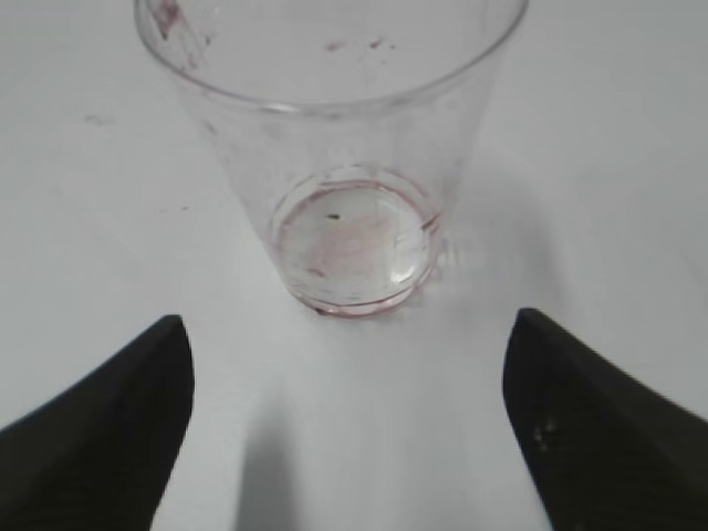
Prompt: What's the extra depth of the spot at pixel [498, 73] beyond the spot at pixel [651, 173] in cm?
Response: 3.2

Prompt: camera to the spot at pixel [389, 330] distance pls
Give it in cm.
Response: 15.8

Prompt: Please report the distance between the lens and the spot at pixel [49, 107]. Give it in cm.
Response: 21.7

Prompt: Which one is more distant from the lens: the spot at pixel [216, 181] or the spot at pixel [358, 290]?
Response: spot at pixel [216, 181]

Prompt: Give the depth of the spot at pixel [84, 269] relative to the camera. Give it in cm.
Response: 17.4

